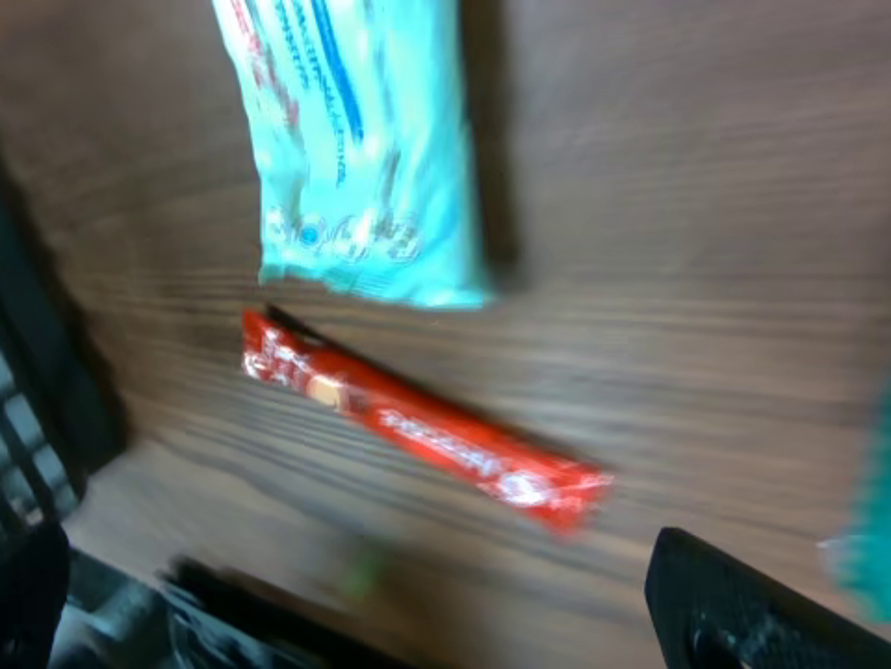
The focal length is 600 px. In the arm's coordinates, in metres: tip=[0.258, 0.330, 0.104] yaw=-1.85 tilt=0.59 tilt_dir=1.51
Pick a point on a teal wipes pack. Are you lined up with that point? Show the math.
Teal wipes pack: at (349, 73)
Where the gripper would land: (578, 280)
Gap right in the image ≈ -0.064 m
Gap up in the image ≈ 0.055 m
Image right, in the arm's axes = (cos(yaw), sin(yaw)) = (cos(-1.85), sin(-1.85)) = (-0.276, -0.961)
Image up, in the arm's axes = (-sin(yaw), cos(yaw)) = (0.961, -0.276)
Move = gap right × image right + gap up × image up = -0.064 × (-0.276, -0.961) + 0.055 × (0.961, -0.276) = (0.071, 0.046) m
Target = tip + move = (0.258, 0.330) + (0.071, 0.046) = (0.329, 0.376) m
Length of the move = √(0.071² + 0.046²) = 0.085 m
Lined up (within 0.02 m)? 0.085 ≥ 0.02, so no
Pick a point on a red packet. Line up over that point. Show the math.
Red packet: at (546, 484)
Where the gripper would land: (578, 280)
Gap right in the image ≈ 0.005 m, after correcting for the viewing angle (in raw pixels, the point is left of the landing spot)
Gap up in the image ≈ -0.075 m
Image right, in the arm's axes = (cos(yaw), sin(yaw)) = (cos(-1.85), sin(-1.85)) = (-0.276, -0.961)
Image up, in the arm's axes = (-sin(yaw), cos(yaw)) = (0.961, -0.276)
Move = gap right × image right + gap up × image up = 0.005 × (-0.276, -0.961) + (-0.075) × (0.961, -0.276) = (-0.073, 0.016) m
Target = tip + move = (0.258, 0.330) + (-0.073, 0.016) = (0.185, 0.346) m
Length of the move = √((-0.073)² + 0.016²) = 0.075 m
Lined up before the move (within 0.02 m)? 0.075 ≥ 0.02, so no
